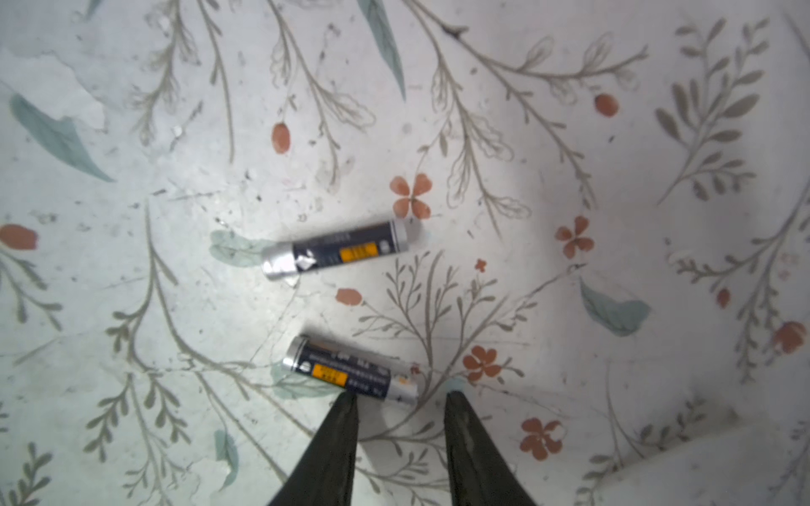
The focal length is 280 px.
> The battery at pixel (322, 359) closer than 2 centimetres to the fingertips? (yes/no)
No
